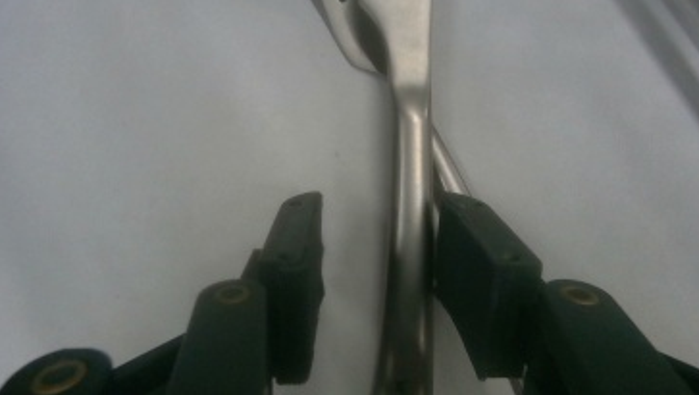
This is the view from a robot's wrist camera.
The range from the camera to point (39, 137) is 0.127 m.
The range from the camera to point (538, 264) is 0.068 m.
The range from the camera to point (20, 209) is 0.123 m.
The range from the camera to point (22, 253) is 0.121 m.
